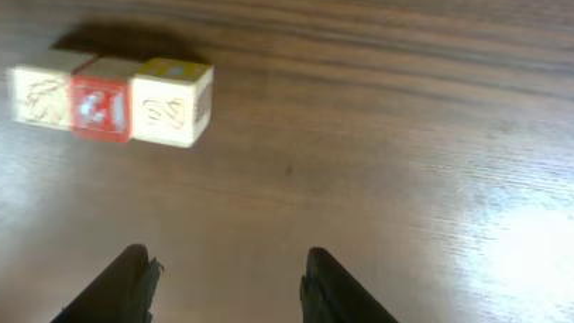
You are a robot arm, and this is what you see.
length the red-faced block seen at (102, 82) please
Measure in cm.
4.1 cm
